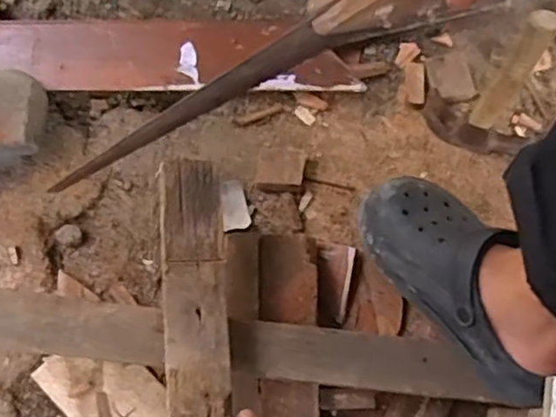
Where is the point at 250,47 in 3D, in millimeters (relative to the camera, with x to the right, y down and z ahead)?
(-36, -198, 825)

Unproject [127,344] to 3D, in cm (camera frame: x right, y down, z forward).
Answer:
(-14.8, 13.5, 62.1)

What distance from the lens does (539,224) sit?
561 millimetres

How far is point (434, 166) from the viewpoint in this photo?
824 millimetres

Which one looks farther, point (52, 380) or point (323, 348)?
point (52, 380)

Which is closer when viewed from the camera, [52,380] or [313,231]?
[52,380]

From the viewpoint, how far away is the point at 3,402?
2.313 ft

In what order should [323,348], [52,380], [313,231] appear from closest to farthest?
[323,348] < [52,380] < [313,231]

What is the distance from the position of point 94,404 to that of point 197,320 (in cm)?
22.0

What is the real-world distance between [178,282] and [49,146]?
0.34 m

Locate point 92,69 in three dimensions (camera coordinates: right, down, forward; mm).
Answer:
(-238, -175, 829)

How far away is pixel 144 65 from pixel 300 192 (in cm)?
25.5

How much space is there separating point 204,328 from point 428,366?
0.758 ft

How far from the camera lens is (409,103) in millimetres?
859

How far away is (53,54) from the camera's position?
2.710 feet

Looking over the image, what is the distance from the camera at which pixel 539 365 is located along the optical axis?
591mm

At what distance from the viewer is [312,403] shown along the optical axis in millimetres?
669

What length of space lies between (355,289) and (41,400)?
0.39 metres

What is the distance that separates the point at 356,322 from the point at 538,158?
27.4cm

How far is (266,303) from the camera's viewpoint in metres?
0.69

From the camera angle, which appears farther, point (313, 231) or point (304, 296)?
point (313, 231)

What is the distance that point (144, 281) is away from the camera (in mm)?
778

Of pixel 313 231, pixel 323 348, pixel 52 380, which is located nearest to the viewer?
pixel 323 348
